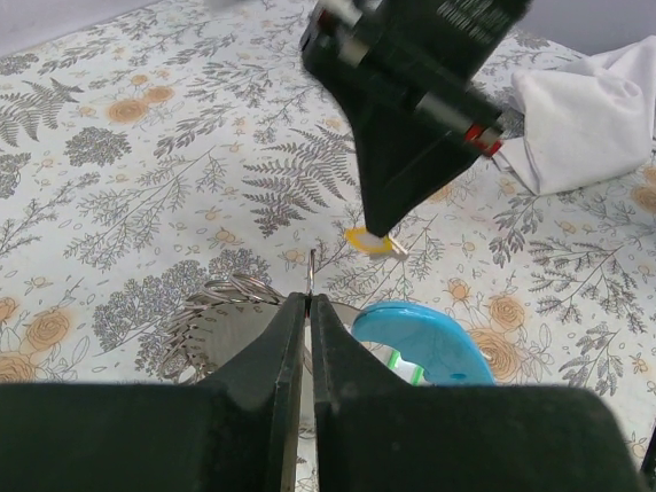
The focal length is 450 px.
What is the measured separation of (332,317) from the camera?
0.119m

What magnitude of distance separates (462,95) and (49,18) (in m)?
0.576

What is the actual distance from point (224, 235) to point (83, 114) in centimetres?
22.2

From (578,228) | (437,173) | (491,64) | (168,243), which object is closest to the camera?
(437,173)

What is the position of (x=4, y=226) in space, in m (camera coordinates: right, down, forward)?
(-0.262, -0.016, 0.350)

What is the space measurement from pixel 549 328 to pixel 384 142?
206mm

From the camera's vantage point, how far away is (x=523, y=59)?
1.907 ft

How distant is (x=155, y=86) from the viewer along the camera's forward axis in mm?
482

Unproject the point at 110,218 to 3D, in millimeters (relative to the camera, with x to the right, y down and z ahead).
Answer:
(-180, -23, 364)

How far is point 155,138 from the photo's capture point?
1.410 feet

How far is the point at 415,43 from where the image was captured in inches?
7.44

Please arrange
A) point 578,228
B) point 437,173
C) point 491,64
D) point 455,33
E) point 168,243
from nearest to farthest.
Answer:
point 455,33, point 437,173, point 168,243, point 578,228, point 491,64

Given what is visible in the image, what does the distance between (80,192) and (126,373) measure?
0.591ft

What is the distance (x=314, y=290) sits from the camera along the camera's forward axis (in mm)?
337

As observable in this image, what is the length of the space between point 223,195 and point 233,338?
23.9 cm

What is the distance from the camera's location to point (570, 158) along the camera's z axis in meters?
0.437

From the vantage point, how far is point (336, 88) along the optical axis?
0.659 feet

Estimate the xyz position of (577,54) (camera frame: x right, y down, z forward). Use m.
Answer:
(0.334, -0.256, 0.599)

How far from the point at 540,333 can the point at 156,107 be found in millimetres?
416

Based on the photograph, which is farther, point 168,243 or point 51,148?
point 51,148

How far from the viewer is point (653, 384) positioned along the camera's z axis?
0.312m

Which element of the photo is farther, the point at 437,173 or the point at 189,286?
the point at 189,286

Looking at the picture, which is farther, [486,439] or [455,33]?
[455,33]
